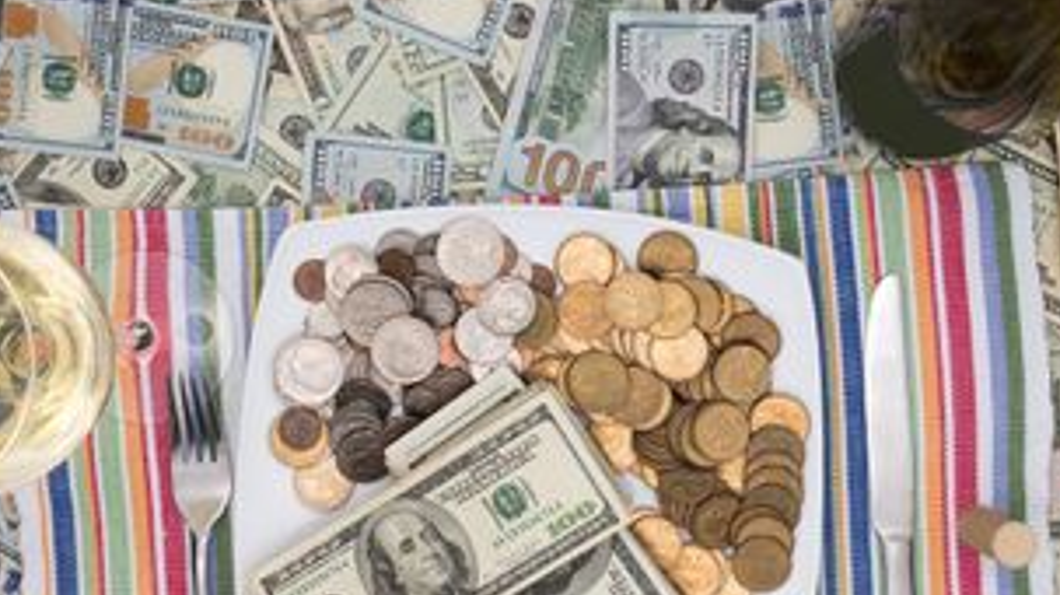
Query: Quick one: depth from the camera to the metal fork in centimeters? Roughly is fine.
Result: 109 cm
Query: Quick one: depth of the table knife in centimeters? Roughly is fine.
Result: 111 cm
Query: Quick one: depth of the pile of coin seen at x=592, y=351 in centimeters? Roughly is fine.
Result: 108 cm
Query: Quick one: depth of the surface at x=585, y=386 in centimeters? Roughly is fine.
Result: 108 cm
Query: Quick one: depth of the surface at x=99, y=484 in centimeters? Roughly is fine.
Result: 112 cm
